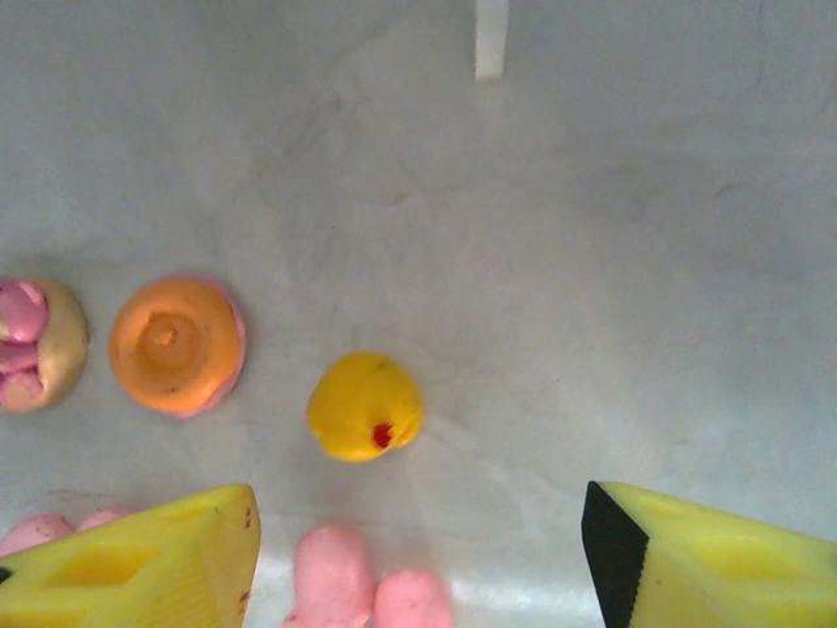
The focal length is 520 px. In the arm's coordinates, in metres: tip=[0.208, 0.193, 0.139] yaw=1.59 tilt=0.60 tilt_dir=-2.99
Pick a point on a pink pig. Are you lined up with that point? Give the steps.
Pink pig: at (332, 575)
Spot straight below the gripper: (447, 437)
Error right in the image ≈ -0.045 m
Error up in the image ≈ -0.051 m
Image right, in the arm's axes = (cos(yaw), sin(yaw)) = (cos(1.59), sin(1.59)) = (-0.019, 1.000)
Image up, in the arm's axes = (-sin(yaw), cos(yaw)) = (-1.000, -0.019)
Move = error right × image right + error up × image up = -0.045 × (-0.019, 1.000) + (-0.051) × (-1.000, -0.019) = (0.052, -0.044) m
Goal = tip + move = (0.208, 0.193) + (0.052, -0.044) = (0.260, 0.149) m
Length of the move = √(0.052² + (-0.044)²) = 0.068 m
Lined up (within 0.02 m)? 0.068 ≥ 0.02, so no
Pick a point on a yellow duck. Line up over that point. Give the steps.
Yellow duck: at (364, 404)
Spot straight below the gripper: (447, 437)
Error right in the image ≈ -0.025 m
Error up in the image ≈ 0.015 m
Image right, in the arm's axes = (cos(yaw), sin(yaw)) = (cos(1.59), sin(1.59)) = (-0.019, 1.000)
Image up, in the arm's axes = (-sin(yaw), cos(yaw)) = (-1.000, -0.019)
Move = error right × image right + error up × image up = -0.025 × (-0.019, 1.000) + 0.015 × (-1.000, -0.019) = (-0.015, -0.025) m
Goal = tip + move = (0.208, 0.193) + (-0.015, -0.025) = (0.193, 0.168) m
Length of the move = √((-0.015)² + (-0.025)²) = 0.029 m
Lined up already (within 0.02 m)? 0.029 ≥ 0.02, so no
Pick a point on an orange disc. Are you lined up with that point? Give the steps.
Orange disc: at (178, 332)
Spot straight below the gripper: (447, 437)
Error right in the image ≈ -0.113 m
Error up in the image ≈ 0.046 m
Image right, in the arm's axes = (cos(yaw), sin(yaw)) = (cos(1.59), sin(1.59)) = (-0.019, 1.000)
Image up, in the arm's axes = (-sin(yaw), cos(yaw)) = (-1.000, -0.019)
Move = error right × image right + error up × image up = -0.113 × (-0.019, 1.000) + 0.046 × (-1.000, -0.019) = (-0.044, -0.114) m
Goal = tip + move = (0.208, 0.193) + (-0.044, -0.114) = (0.164, 0.079) m
Length of the move = √((-0.044)² + (-0.114)²) = 0.122 m
Lined up (within 0.02 m)? 0.122 ≥ 0.02, so no
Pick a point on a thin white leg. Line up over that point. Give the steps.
Thin white leg: at (492, 39)
Spot straight below the gripper: (447, 437)
Error right in the image ≈ 0.024 m
Error up in the image ≈ 0.168 m
Image right, in the arm's axes = (cos(yaw), sin(yaw)) = (cos(1.59), sin(1.59)) = (-0.019, 1.000)
Image up, in the arm's axes = (-sin(yaw), cos(yaw)) = (-1.000, -0.019)
Move = error right × image right + error up × image up = 0.024 × (-0.019, 1.000) + 0.168 × (-1.000, -0.019) = (-0.168, 0.021) m
Goal = tip + move = (0.208, 0.193) + (-0.168, 0.021) = (0.040, 0.214) m
Length of the move = √((-0.168)² + 0.021²) = 0.169 m
Lined up already (within 0.02 m)? 0.169 ≥ 0.02, so no
